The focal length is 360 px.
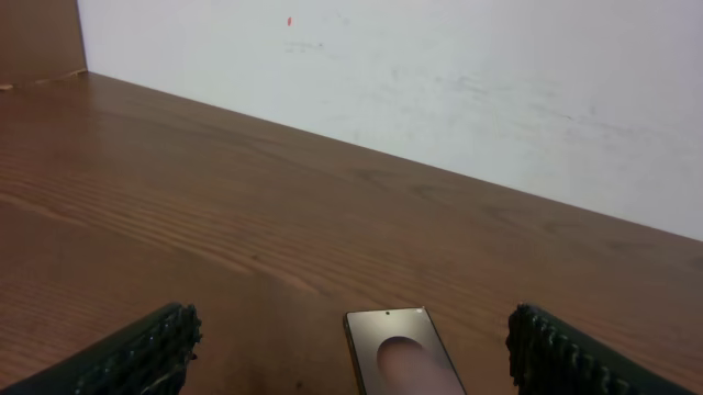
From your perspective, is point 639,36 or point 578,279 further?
point 639,36

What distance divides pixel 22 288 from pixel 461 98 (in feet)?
1.827

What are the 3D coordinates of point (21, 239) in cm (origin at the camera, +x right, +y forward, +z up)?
(-27.8, 29.5, -3.5)

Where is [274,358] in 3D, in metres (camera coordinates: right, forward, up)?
(-0.059, 0.260, -0.117)

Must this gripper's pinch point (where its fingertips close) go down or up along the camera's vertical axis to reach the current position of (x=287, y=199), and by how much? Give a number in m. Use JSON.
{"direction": "up", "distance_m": 0.032}

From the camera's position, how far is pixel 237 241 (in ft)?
1.158

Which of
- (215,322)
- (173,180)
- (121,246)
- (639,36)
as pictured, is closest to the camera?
(215,322)

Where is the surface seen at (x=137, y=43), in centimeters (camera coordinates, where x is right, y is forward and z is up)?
(-36.1, 58.9, 25.8)

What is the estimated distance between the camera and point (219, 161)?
47.2 cm

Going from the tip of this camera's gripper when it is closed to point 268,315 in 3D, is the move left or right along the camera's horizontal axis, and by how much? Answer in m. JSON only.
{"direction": "left", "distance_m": 0.069}

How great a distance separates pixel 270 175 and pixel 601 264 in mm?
457

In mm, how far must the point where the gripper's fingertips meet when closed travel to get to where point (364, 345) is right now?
198

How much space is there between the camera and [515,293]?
384mm

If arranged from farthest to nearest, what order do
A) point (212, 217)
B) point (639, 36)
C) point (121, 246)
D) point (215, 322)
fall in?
point (639, 36), point (212, 217), point (121, 246), point (215, 322)

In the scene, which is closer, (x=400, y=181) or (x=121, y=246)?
(x=121, y=246)

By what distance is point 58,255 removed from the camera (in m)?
0.291

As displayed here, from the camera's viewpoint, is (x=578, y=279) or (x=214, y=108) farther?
(x=214, y=108)

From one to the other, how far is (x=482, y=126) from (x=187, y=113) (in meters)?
0.478

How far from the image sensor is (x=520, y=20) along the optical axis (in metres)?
0.498

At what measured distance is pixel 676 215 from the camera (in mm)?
606

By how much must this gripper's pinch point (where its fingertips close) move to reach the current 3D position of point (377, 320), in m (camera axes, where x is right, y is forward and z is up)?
(0.020, 0.202, -0.069)

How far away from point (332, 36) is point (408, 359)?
0.463 m

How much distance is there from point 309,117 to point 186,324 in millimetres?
543

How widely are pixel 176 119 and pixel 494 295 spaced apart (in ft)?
1.675

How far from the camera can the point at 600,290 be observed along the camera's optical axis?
42.4 cm

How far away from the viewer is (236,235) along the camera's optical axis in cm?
36.0

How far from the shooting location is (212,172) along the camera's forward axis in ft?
1.462
